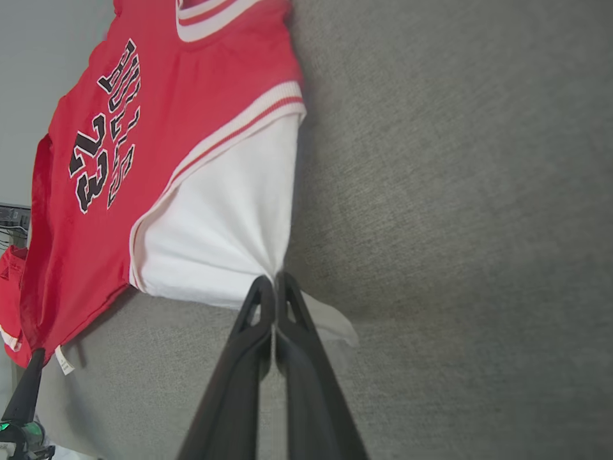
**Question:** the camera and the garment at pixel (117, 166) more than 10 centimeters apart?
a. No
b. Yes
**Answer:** b

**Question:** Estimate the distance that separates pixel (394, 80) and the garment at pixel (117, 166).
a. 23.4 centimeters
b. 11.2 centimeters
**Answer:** a

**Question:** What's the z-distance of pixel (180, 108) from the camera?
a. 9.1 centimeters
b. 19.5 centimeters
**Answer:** b

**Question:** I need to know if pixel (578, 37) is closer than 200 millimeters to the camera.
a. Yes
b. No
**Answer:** a

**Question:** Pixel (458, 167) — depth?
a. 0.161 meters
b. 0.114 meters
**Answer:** b

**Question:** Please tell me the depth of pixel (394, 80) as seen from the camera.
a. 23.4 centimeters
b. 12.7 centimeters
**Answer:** b

